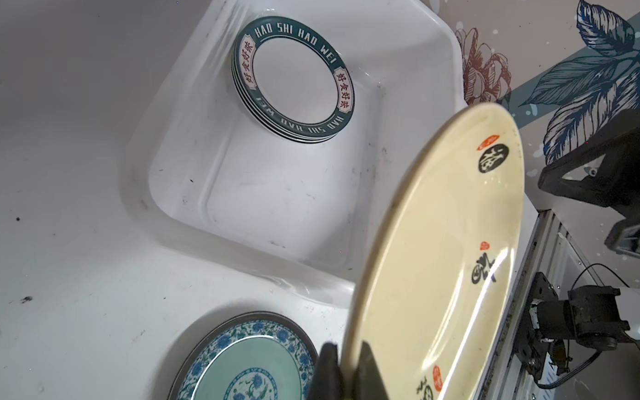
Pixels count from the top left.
<question>Taking the surface at x=240, y=343 as the closer one, how much farther is the surface at x=381, y=52? Answer in a sentence.</question>
<answer>The gap is 183 mm.</answer>
<question>Tell which is farther away: the surface at x=81, y=181 or the surface at x=459, y=136. Answer in a sentence.</question>
<answer>The farther one is the surface at x=81, y=181.</answer>
<question>Guess how far the surface at x=510, y=393 is from the lens. Answer in a sentence.</question>
<answer>It's roughly 503 mm from the lens.</answer>
<question>In this picture, how far from the camera is the surface at x=592, y=279? Tell me briefly.</question>
<answer>Depth: 754 mm.</answer>
